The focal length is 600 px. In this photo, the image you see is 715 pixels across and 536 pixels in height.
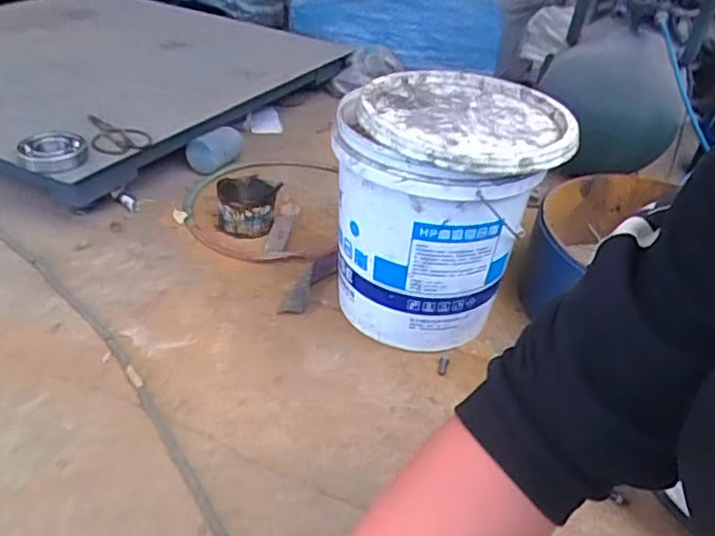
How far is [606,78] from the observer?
47.82 inches

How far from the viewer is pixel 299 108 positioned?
1.580 m

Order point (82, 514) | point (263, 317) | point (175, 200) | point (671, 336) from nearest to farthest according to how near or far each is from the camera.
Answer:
point (671, 336)
point (82, 514)
point (263, 317)
point (175, 200)

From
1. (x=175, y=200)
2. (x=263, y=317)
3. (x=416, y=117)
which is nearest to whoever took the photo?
(x=416, y=117)

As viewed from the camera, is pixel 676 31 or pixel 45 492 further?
pixel 676 31

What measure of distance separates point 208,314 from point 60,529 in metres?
0.357

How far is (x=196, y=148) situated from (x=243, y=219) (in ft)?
0.813

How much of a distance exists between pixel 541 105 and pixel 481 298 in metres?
0.281

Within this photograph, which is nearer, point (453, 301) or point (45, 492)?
point (45, 492)

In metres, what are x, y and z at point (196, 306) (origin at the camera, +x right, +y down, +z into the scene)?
(-0.244, 0.059, 0.915)

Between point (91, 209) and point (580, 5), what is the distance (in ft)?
3.395

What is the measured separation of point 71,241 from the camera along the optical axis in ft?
3.336

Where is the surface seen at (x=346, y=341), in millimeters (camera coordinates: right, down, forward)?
(-15, 107, 878)

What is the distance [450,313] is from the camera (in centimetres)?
84.2

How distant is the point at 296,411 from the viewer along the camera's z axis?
772mm

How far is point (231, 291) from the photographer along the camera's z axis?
3.113 feet

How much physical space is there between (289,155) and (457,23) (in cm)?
79.7

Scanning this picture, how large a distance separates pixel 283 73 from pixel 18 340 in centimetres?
97.7

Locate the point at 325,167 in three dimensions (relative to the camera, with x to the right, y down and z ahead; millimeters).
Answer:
(-70, -222, 1329)

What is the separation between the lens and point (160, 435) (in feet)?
2.342

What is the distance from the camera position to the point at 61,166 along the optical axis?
38.98 inches

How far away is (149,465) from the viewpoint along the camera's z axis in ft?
2.246

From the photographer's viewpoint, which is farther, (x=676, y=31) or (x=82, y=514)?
(x=676, y=31)
